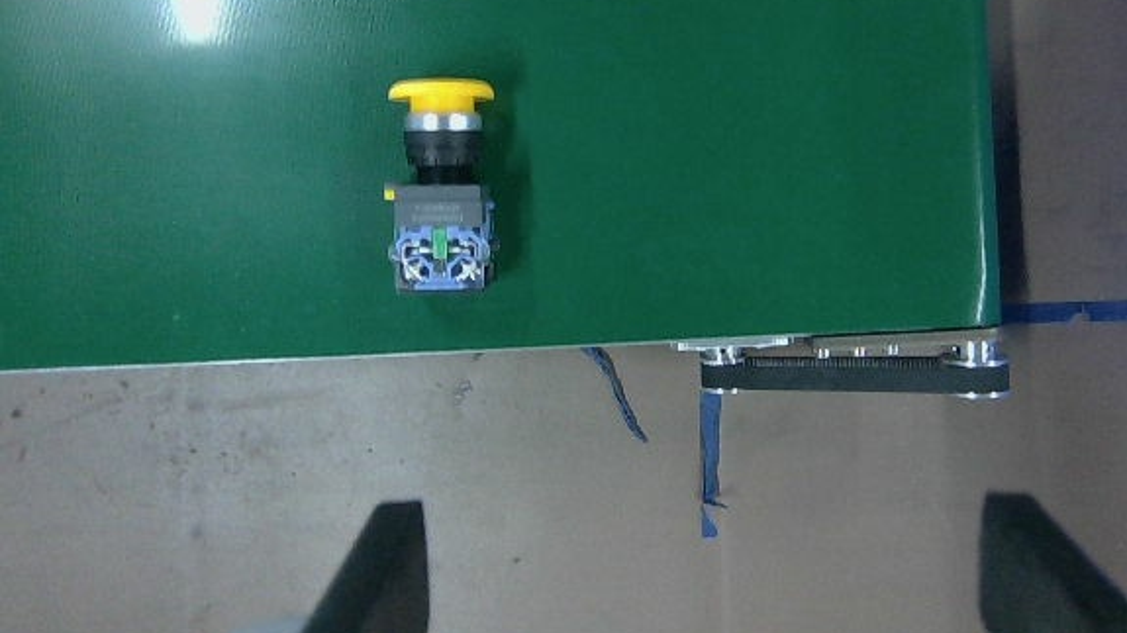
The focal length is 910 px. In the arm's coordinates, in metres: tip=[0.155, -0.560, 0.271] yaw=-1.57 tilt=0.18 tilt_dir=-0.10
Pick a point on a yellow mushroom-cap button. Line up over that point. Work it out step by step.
Yellow mushroom-cap button: pixel (441, 97)
Where the gripper would land: (650, 349)
Offset right in the image ~ -0.079 m
Offset up in the image ~ 0.107 m
Image right, in the arm's axes = (cos(yaw), sin(yaw)) = (cos(-1.57), sin(-1.57)) = (0.001, -1.000)
Image up, in the arm's axes = (-sin(yaw), cos(yaw)) = (1.000, 0.001)
Move = offset right * image right + offset up * image up = -0.079 * (0.001, -1.000) + 0.107 * (1.000, 0.001) = (0.107, 0.079) m
Goal = tip + move = (0.155, -0.560) + (0.107, 0.079) = (0.262, -0.481) m
Distance to move = sqrt(0.107**2 + 0.079**2) = 0.133 m
Lined up already (within 0.02 m)? 0.133 >= 0.02, so no
